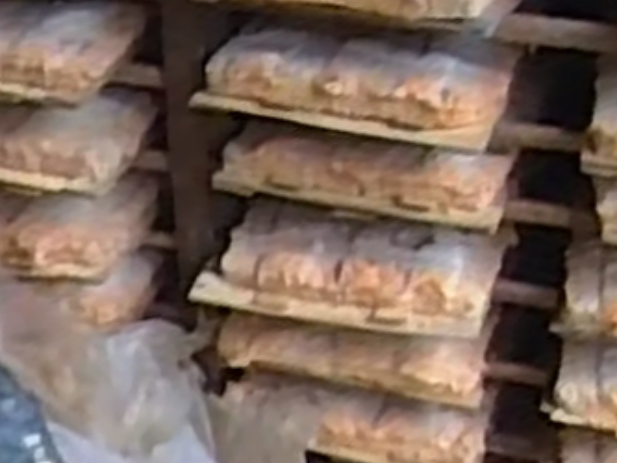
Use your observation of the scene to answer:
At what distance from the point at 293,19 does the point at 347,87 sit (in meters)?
0.113

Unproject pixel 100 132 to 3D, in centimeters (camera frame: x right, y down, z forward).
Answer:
(-16.1, -7.8, 105.7)

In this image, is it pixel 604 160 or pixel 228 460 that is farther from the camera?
pixel 228 460

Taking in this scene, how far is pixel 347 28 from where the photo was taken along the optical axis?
1.022 meters

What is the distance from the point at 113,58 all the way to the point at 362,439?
367 mm

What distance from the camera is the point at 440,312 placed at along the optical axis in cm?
102.0

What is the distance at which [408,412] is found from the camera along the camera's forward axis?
1.102 metres

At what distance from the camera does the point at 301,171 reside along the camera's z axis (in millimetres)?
1020

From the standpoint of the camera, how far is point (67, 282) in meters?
1.095

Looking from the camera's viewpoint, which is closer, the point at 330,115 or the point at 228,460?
the point at 330,115

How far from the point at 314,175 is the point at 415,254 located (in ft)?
0.360

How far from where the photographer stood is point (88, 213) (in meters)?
1.087

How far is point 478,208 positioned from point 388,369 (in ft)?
0.532

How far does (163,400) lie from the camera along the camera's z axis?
109.1 centimetres

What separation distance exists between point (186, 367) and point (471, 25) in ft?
1.225

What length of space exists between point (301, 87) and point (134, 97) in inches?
6.52

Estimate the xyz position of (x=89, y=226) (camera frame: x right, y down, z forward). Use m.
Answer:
(-0.173, -0.004, 1.089)

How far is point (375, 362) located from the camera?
1070mm

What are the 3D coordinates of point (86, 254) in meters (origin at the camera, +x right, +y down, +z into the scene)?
(-0.176, 0.018, 1.088)

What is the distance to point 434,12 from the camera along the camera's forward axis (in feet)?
3.008

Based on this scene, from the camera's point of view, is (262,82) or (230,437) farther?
(230,437)
